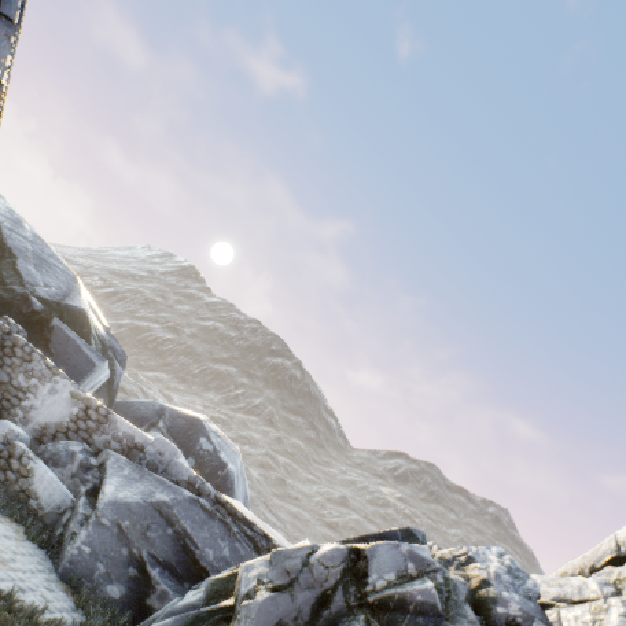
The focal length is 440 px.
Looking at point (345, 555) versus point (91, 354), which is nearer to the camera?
point (345, 555)

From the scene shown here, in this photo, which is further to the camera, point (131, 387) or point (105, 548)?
point (131, 387)

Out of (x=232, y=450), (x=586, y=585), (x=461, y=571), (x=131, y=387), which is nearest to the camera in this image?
(x=586, y=585)

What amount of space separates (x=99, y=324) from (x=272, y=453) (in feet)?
163

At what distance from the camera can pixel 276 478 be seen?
182 ft

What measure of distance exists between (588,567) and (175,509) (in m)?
7.93

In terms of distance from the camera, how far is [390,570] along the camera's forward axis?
6418 millimetres

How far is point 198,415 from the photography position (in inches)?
858

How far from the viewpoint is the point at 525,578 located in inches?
280

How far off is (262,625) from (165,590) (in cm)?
333

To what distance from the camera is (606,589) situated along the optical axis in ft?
19.7

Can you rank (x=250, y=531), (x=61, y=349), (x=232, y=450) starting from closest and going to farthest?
1. (x=250, y=531)
2. (x=61, y=349)
3. (x=232, y=450)

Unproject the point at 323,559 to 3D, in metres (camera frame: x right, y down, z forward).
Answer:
(0.13, 3.78, 6.41)

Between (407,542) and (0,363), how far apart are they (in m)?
11.9

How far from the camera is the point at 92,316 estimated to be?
62.1 feet

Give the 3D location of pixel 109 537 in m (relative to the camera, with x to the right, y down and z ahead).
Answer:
(-4.15, 4.57, 8.14)

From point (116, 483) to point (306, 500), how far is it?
53855 mm

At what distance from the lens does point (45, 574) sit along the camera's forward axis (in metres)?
7.12

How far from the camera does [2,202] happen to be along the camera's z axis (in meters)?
17.9

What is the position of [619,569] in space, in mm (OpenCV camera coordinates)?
(4678, 3994, 6934)

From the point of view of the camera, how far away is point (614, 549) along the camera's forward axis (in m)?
7.70

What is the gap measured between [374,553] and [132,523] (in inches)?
201

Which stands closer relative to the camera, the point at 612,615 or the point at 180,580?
the point at 612,615
